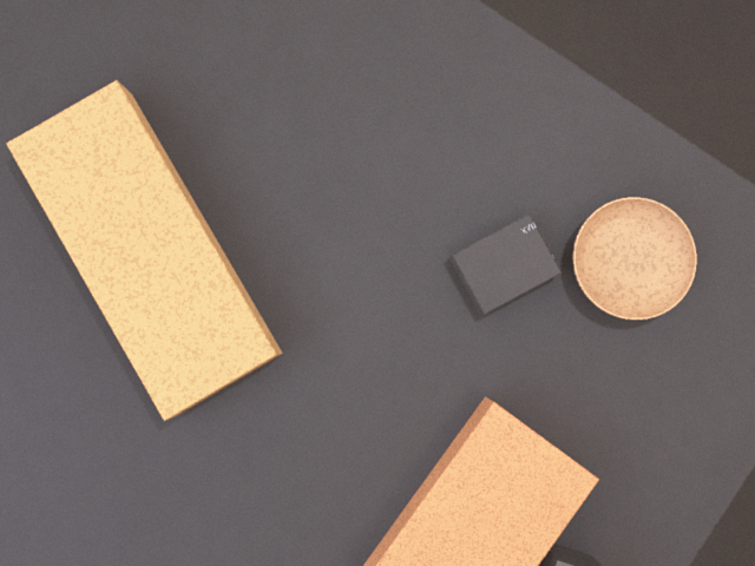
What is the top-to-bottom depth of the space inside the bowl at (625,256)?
1.9 centimeters
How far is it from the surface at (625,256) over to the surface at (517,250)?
8.1 centimeters
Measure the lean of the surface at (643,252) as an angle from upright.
90 deg
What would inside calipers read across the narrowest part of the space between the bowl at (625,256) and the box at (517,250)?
0.8 centimeters
